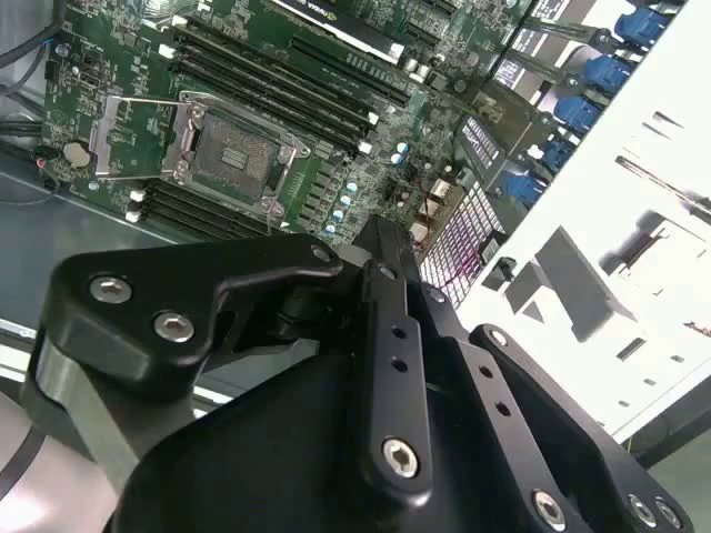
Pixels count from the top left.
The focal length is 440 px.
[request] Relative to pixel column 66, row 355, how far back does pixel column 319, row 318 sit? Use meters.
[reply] Approx. 0.041 meters.
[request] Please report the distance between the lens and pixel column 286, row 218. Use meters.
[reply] Approx. 0.372 meters.
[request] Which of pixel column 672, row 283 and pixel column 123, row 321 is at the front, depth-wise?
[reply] Pixel column 123, row 321.
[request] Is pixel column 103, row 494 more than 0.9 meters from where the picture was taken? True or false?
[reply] False.
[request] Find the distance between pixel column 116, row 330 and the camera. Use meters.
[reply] Approx. 0.065 meters.
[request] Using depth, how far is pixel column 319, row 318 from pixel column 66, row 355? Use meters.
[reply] Approx. 0.056 meters.
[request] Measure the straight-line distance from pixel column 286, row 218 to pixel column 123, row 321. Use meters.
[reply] Approx. 0.309 meters.
